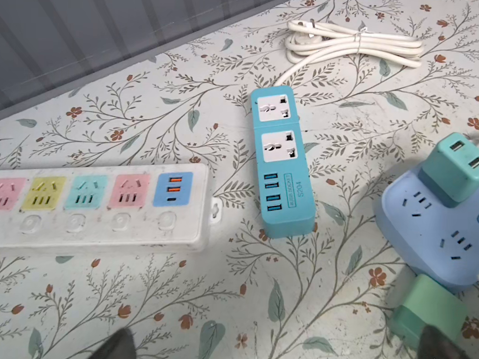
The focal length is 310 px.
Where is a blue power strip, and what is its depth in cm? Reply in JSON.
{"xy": [282, 170], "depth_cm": 29.8}
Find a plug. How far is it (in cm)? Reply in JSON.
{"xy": [455, 170], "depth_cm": 24.3}
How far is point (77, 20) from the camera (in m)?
0.410
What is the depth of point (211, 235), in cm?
30.0
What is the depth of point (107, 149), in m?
0.362
